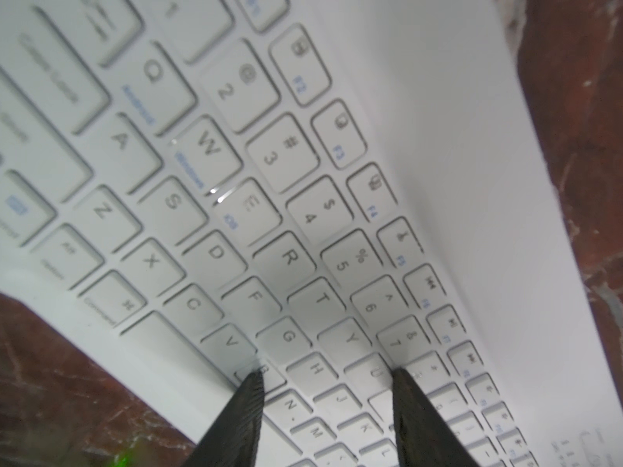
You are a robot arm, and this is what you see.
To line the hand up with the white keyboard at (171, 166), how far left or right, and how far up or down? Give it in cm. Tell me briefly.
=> Correction is 4.0 centimetres to the left and 7.2 centimetres up.
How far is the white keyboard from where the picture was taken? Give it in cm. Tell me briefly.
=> Depth: 6.7 centimetres.
